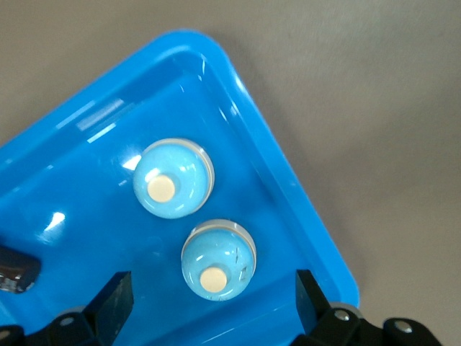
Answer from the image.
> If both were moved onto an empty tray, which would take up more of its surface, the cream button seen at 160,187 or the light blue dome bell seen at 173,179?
The light blue dome bell
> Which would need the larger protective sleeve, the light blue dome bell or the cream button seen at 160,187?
The light blue dome bell
